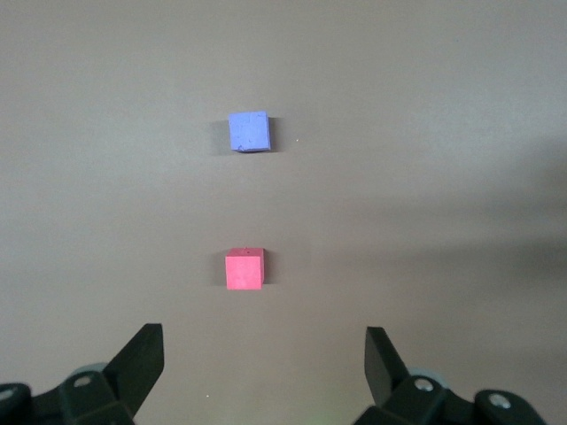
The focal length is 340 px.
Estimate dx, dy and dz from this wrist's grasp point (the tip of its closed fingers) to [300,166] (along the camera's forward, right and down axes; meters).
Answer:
(0.457, 0.036, -0.153)

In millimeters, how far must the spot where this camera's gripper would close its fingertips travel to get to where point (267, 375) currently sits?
574

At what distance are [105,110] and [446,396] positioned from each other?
2.236 feet

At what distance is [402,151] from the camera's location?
0.614 meters

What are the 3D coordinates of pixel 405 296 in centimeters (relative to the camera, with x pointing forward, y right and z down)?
(64.9, 22.6, 15.2)

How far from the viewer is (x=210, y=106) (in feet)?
2.005

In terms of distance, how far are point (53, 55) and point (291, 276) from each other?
58.5 cm

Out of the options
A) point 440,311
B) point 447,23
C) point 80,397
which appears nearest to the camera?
point 80,397

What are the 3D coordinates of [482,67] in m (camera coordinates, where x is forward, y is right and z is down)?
(0.591, 0.341, -0.258)

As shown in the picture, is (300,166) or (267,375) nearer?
(300,166)

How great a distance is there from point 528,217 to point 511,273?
0.354ft

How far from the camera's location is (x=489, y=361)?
0.663 metres

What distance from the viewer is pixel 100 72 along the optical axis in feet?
1.991

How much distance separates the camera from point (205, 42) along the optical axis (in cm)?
59.6

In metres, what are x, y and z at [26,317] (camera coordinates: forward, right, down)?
(0.673, -0.515, 0.200)

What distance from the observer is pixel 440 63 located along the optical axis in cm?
59.2

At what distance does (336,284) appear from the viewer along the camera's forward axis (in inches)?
25.57

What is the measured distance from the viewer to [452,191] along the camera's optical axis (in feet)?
2.037

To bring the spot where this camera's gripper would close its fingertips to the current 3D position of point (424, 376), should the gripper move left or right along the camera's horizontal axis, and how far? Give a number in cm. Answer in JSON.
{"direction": "right", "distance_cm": 5.5}

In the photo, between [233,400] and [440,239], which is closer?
[440,239]

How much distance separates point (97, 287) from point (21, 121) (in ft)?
1.096

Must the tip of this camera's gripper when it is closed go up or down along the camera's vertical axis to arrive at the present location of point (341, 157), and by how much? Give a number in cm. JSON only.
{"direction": "up", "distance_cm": 16.9}

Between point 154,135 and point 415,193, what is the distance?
1.594 feet

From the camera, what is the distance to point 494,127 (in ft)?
1.981

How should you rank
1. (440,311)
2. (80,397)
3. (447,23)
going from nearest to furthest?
1. (80,397)
2. (447,23)
3. (440,311)

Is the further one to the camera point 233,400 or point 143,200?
point 233,400

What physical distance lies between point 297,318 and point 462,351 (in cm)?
32.7
